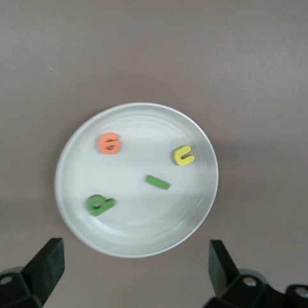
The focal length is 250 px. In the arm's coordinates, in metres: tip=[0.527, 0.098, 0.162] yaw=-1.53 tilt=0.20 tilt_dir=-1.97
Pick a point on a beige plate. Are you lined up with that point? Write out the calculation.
Beige plate: pixel (141, 221)
Where the gripper would land: (122, 177)
Gap right in the picture ≈ 0.023 m
Gap up in the picture ≈ -0.065 m
Picture right, in the arm's axes = (cos(yaw), sin(yaw)) = (cos(-1.53), sin(-1.53)) = (0.041, -0.999)
Picture up, in the arm's axes = (-sin(yaw), cos(yaw)) = (0.999, 0.041)
Move = gap right × picture right + gap up × picture up = 0.023 × (0.041, -0.999) + (-0.065) × (0.999, 0.041) = (-0.064, -0.026) m
New position = tip + move = (0.527, 0.098) + (-0.064, -0.026) = (0.463, 0.072) m
Distance to move = √((-0.064)² + (-0.026)²) = 0.069 m
Lined up (within 0.02 m)? 0.069 ≥ 0.02, so no
